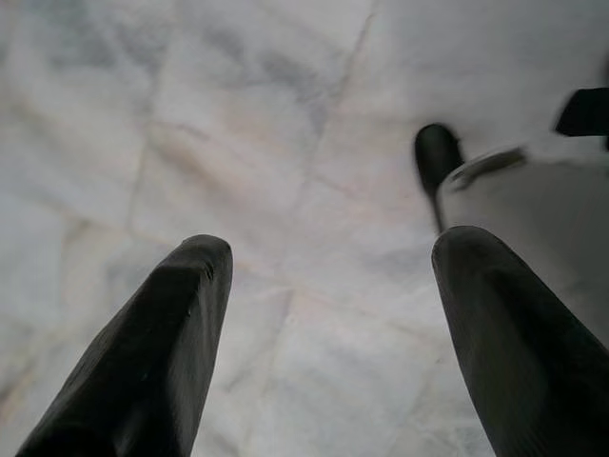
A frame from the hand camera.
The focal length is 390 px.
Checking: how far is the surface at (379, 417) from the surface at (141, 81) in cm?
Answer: They're about 69.3 cm apart.
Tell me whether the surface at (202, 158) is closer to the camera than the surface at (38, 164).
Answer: Yep.
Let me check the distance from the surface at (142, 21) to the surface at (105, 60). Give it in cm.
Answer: Around 9.1 cm.
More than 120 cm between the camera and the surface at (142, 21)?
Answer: Nope.
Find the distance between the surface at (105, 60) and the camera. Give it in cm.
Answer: I'd estimate 61.5 cm.
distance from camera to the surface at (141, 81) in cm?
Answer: Maybe 61.4 cm.
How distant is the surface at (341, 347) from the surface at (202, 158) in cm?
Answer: About 39.2 cm apart.
